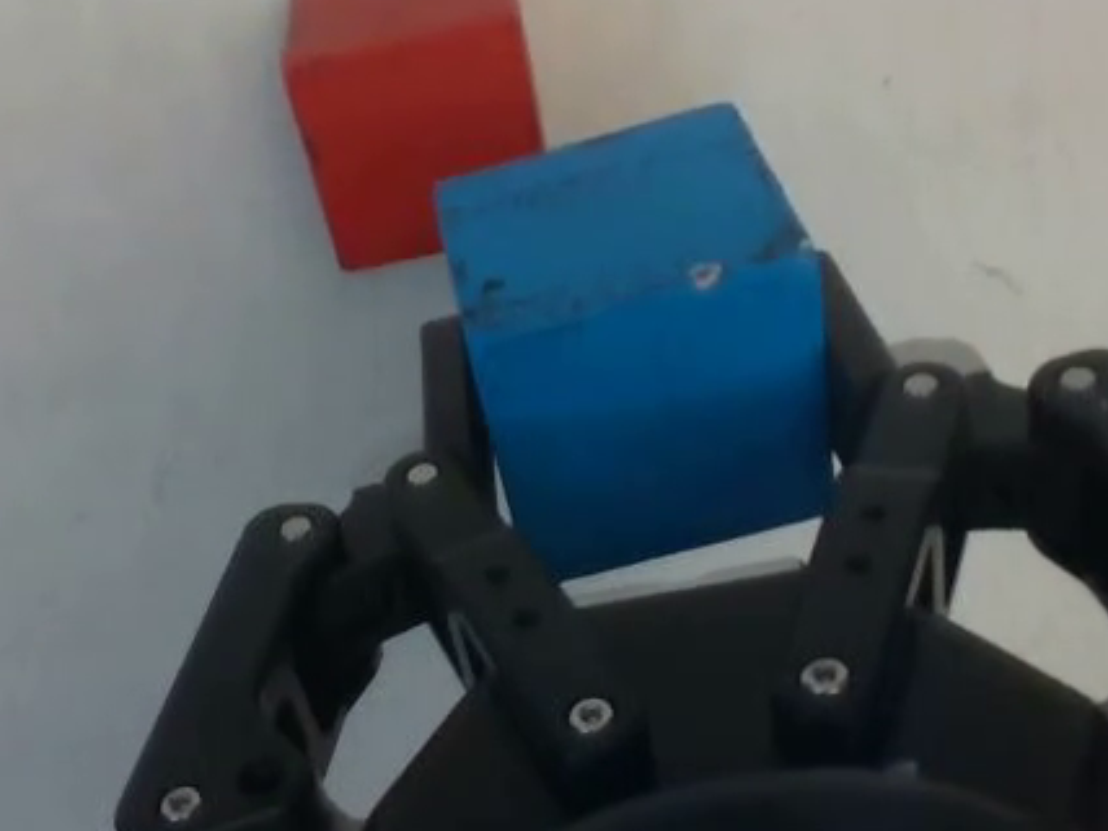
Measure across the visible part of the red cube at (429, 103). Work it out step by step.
Actual size: about 4.9 cm
Endpoints: (301, 133), (532, 79)
Apparent size = sqrt((532 - 301)^2 + (133 - 79)^2) = 237 px
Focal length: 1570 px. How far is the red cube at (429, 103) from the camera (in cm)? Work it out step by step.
Depth = focal length * actual size / apparent size = 1570 * 4.9 / 237 = 32.5 cm
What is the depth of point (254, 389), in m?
0.422
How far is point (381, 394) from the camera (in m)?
0.423
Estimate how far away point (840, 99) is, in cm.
37.6
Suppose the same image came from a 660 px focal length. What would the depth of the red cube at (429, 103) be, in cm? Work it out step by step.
Depth = focal length * actual size / apparent size = 660 * 4.9 / 237 = 13.6 cm
